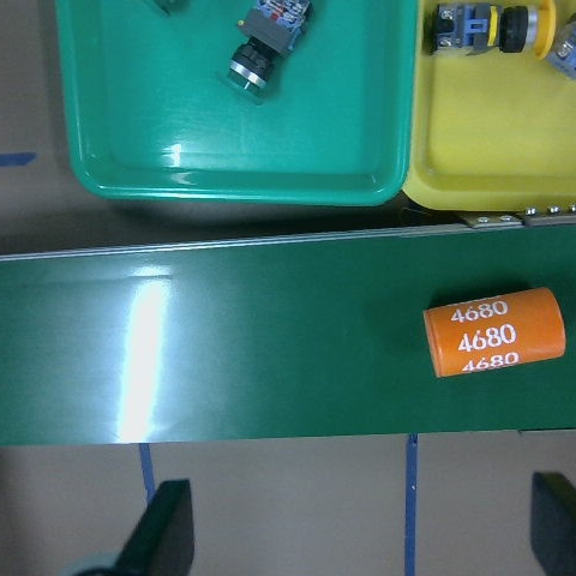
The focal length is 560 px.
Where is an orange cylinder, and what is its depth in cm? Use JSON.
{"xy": [515, 329], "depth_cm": 35.6}
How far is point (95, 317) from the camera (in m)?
0.405
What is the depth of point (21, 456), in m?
0.529
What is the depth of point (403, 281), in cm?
38.4
